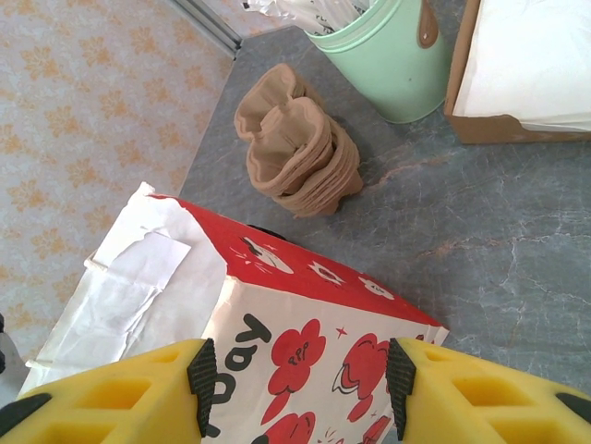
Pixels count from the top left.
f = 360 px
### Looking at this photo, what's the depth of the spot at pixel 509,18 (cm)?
34.3 cm

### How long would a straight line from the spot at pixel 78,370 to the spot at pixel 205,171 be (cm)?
49.2 cm

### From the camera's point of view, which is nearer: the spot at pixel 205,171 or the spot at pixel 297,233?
the spot at pixel 297,233

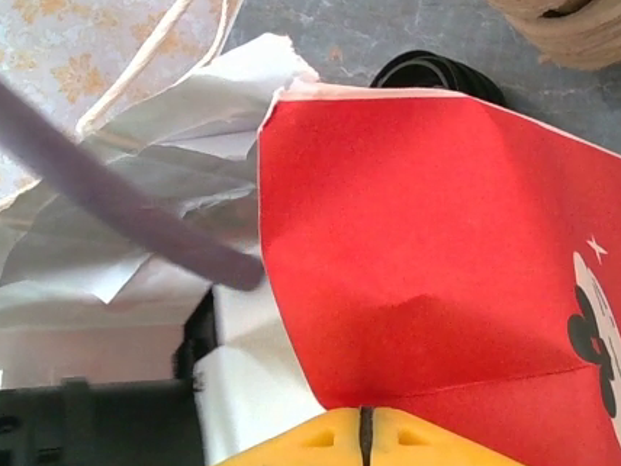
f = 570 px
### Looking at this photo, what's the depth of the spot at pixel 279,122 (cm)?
10.3 cm

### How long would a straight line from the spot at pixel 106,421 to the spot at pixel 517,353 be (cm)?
10.2 cm

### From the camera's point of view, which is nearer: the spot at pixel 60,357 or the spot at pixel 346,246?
the spot at pixel 346,246

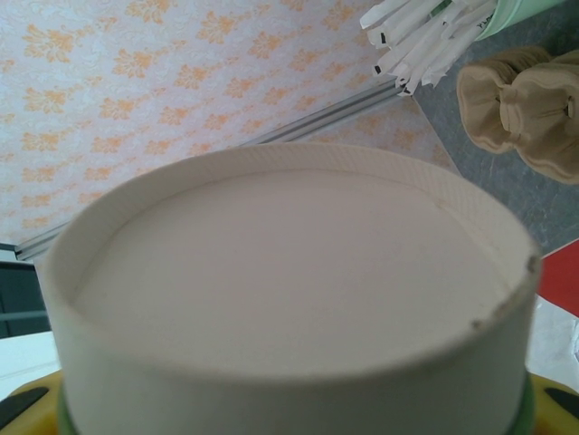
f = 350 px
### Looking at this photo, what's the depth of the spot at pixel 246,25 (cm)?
49.4 cm

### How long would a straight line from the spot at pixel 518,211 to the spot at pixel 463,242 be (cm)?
59.6 cm

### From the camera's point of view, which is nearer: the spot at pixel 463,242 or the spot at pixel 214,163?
the spot at pixel 463,242

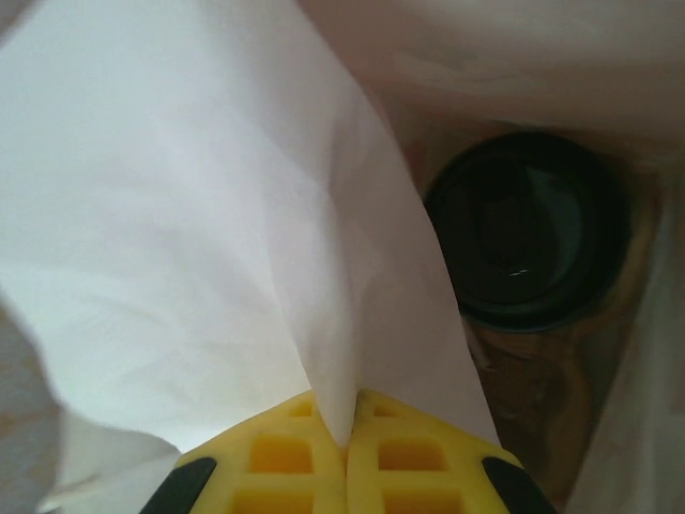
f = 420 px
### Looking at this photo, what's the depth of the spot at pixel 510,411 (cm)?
29.0 cm

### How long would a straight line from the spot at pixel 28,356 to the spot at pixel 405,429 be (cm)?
63.3 cm

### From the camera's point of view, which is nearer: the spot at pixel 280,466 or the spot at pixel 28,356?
the spot at pixel 280,466

